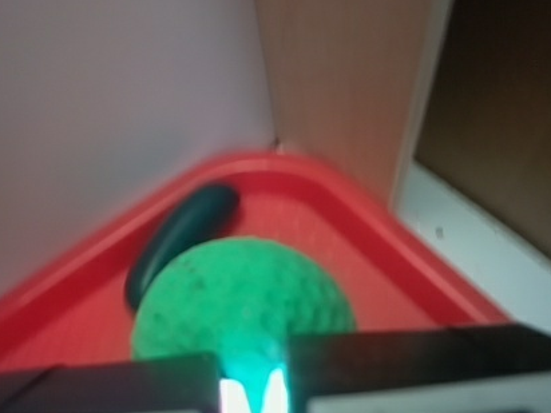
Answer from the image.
shallower of the spot at (419, 28) and the spot at (51, 306): spot at (419, 28)
distance between the spot at (476, 243) and the spot at (125, 310) (inches): 6.0
less depth (the spot at (540, 131) vs the spot at (476, 243)): spot at (540, 131)
distance camera to the spot at (63, 254) (inches): 7.1
depth reading for the spot at (466, 158) (inches): 7.5
spatial distance the spot at (540, 131) to the spot at (419, 28) (inches): 2.9
